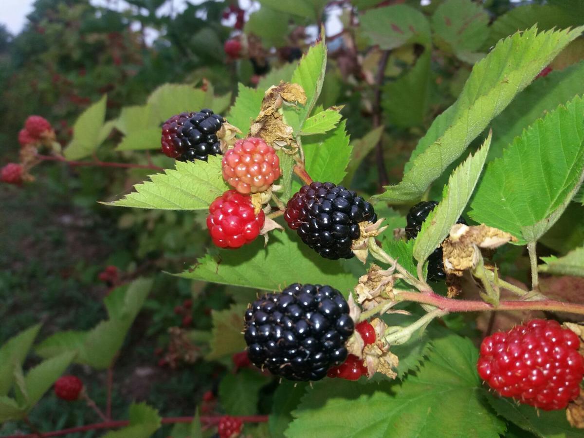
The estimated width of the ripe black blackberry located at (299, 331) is 0.02 m.
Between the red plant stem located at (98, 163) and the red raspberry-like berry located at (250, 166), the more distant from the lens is the red plant stem.
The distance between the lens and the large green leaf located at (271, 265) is 0.18 m.
